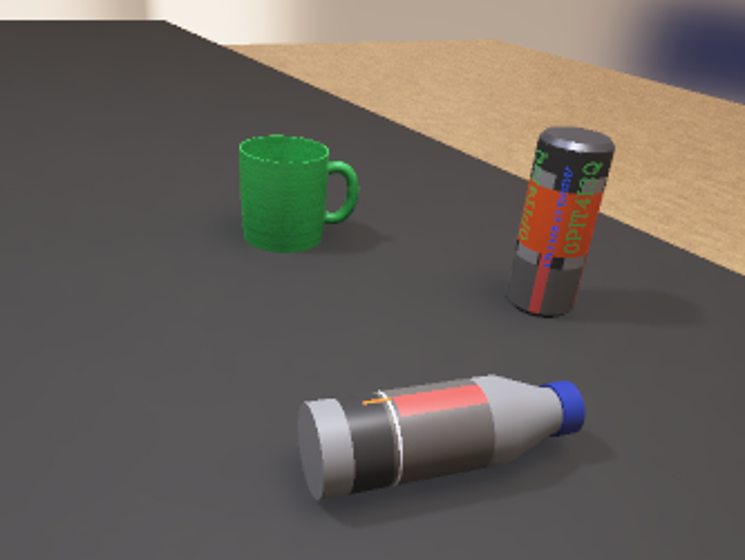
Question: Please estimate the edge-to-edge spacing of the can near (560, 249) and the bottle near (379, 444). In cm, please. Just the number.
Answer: 13.1

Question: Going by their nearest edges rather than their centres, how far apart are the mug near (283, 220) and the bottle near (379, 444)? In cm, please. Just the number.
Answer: 24.9

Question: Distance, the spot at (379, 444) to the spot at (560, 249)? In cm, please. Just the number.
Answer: 24.1

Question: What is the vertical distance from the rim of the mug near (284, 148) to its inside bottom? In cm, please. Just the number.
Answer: 7.5

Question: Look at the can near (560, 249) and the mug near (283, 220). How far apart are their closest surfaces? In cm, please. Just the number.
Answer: 15.1

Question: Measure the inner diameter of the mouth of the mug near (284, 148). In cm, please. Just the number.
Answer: 7.1

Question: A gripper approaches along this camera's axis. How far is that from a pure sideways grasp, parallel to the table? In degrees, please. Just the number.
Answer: 27

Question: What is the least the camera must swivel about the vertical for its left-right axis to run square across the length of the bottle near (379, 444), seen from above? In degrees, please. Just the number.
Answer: 68

